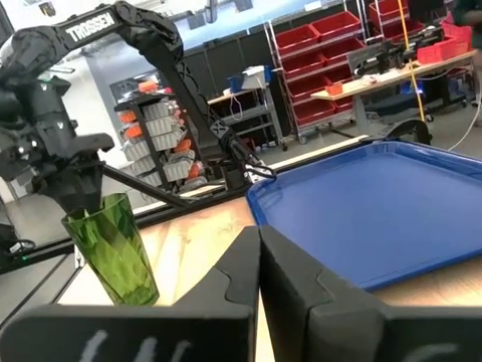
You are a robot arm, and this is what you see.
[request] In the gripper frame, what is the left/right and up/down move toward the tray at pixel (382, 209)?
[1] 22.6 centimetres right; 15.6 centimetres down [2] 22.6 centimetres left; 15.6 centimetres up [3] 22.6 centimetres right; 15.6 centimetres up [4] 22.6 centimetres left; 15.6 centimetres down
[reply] [1] 22.6 centimetres right; 15.6 centimetres down
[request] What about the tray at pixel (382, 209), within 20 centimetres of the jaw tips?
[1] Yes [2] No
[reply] [2] No
